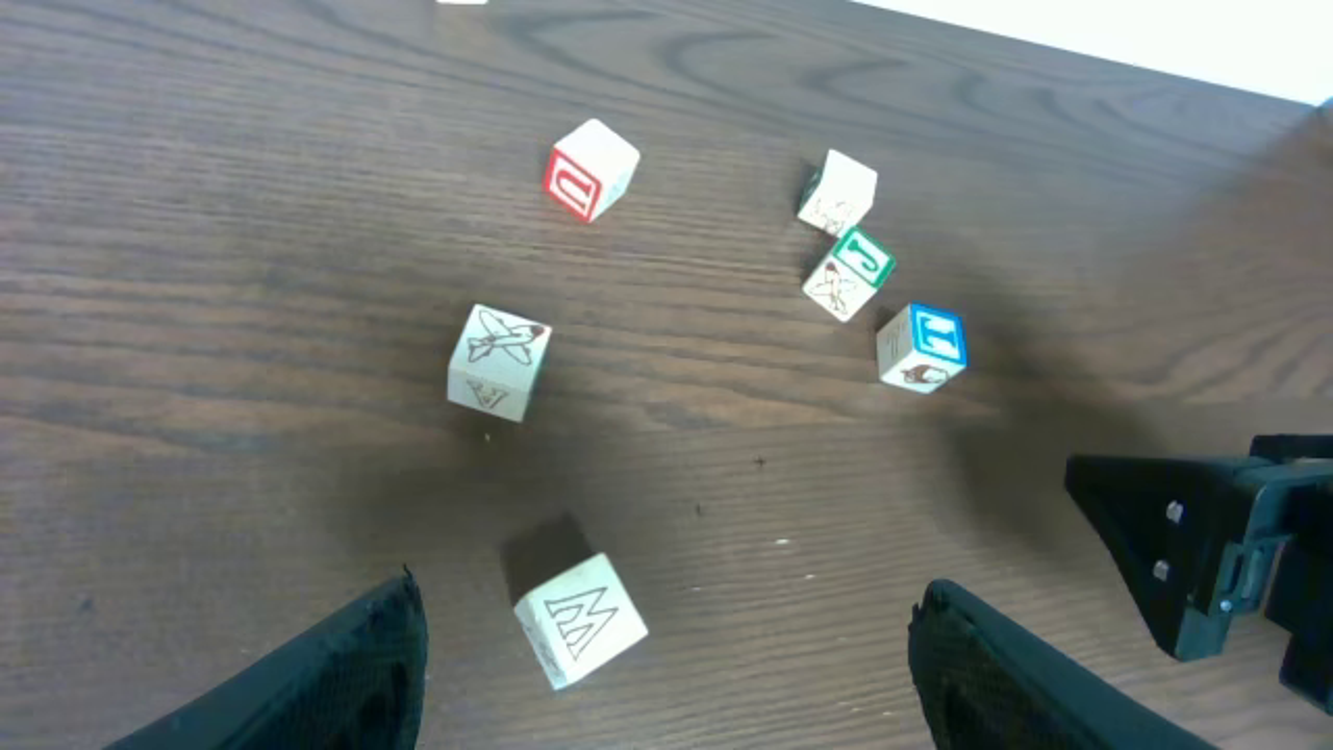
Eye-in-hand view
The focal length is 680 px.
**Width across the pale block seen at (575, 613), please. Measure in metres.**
0.033

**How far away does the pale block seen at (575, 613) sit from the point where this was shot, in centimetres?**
21.2

